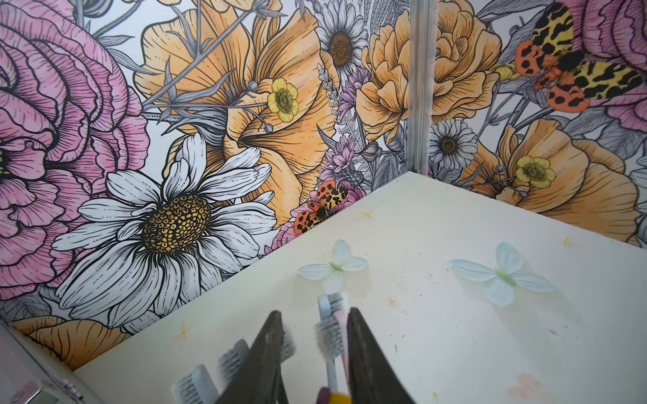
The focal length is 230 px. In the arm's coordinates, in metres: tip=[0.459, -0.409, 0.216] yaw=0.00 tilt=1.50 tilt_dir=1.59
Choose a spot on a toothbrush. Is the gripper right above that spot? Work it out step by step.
Toothbrush: pixel (194, 390)
Spot straight below the gripper: (327, 361)
Error right in the picture ~ -0.072 m
Error up in the picture ~ -0.004 m
Picture right, in the arm's axes = (cos(yaw), sin(yaw)) = (cos(0.00), sin(0.00)) = (1.000, 0.000)
Picture up, in the arm's axes = (-sin(yaw), cos(yaw)) = (0.000, 1.000)
Move = error right * picture right + error up * picture up = -0.072 * (1.000, 0.000) + (-0.004) * (0.000, 1.000) = (-0.072, -0.004) m
New position = tip + move = (0.459, -0.409) + (-0.072, -0.004) = (0.387, -0.413) m
Distance to move = sqrt((-0.072)**2 + (-0.004)**2) = 0.072 m
Lined up (within 0.02 m)? 0.072 >= 0.02, so no
